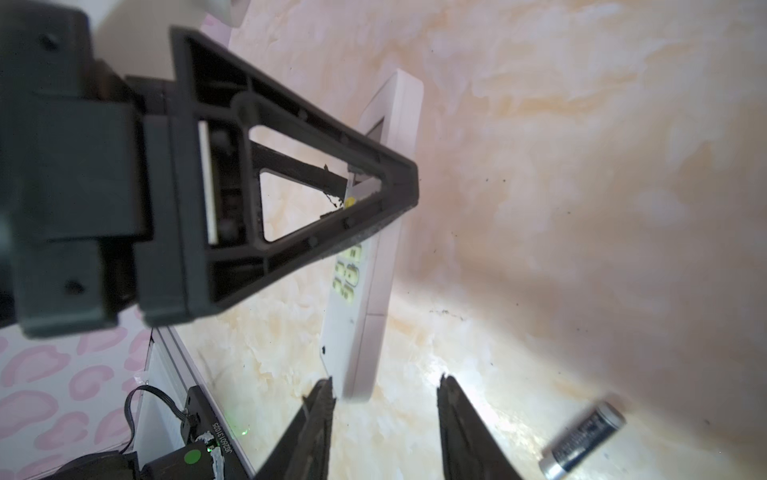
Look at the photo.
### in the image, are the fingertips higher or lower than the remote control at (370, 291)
lower

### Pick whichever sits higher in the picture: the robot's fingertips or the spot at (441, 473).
the robot's fingertips

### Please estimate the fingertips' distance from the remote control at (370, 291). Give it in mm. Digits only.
34

